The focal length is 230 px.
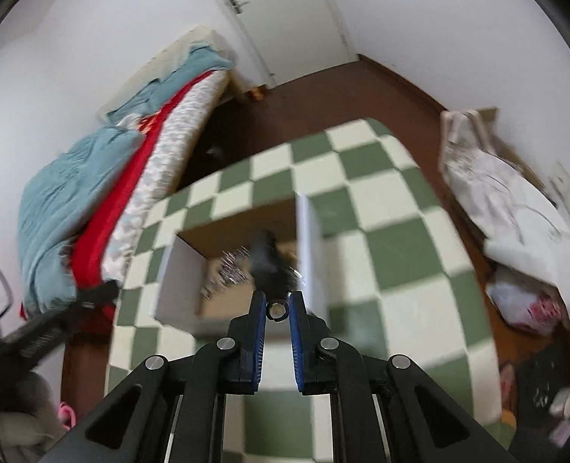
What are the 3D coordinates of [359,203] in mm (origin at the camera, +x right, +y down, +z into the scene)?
(95, -35, 287)

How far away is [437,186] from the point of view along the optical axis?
75.2 cm

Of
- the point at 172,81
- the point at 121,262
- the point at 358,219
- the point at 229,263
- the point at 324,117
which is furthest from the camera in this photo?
the point at 172,81

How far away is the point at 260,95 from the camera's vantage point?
1.921 metres

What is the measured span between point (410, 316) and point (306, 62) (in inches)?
91.90

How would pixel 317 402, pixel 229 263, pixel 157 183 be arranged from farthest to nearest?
pixel 157 183 > pixel 229 263 > pixel 317 402

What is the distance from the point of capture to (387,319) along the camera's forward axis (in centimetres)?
19.7

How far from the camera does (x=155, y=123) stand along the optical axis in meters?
0.997

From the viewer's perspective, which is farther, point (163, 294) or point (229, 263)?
point (229, 263)

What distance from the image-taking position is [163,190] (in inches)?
25.79

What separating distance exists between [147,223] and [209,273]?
0.290m

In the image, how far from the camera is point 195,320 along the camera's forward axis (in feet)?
0.653

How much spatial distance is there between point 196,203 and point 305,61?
2095mm

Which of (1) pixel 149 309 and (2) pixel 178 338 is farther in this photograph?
(1) pixel 149 309

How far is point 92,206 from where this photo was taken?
59.1 centimetres

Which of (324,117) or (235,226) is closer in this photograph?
(235,226)

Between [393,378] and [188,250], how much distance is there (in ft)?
0.987

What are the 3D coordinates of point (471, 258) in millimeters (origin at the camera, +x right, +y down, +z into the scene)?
(591, 79, 561)

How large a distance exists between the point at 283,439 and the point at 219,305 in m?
0.182

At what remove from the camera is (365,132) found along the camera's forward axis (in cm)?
36.3

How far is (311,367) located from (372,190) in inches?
10.48

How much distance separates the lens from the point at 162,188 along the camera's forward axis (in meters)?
0.649

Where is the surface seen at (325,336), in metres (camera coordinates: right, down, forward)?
(0.015, 0.040, 0.081)
